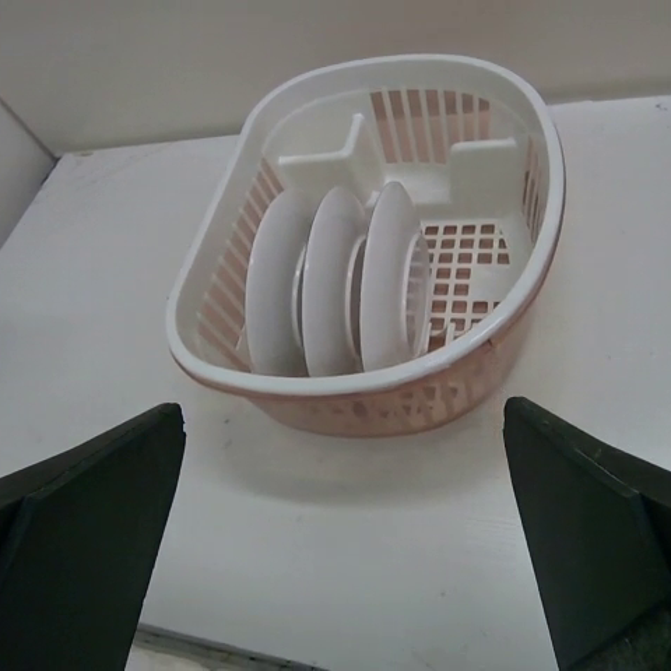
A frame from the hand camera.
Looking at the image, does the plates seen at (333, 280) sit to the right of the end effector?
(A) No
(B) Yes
A
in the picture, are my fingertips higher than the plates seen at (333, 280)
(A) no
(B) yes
A
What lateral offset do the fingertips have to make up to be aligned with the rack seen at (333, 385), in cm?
Left: 1.5 cm
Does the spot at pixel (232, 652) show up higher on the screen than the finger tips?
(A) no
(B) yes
A
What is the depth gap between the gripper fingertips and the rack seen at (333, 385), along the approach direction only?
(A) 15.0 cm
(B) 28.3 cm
A
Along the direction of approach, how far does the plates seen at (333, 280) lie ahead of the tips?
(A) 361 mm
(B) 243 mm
B
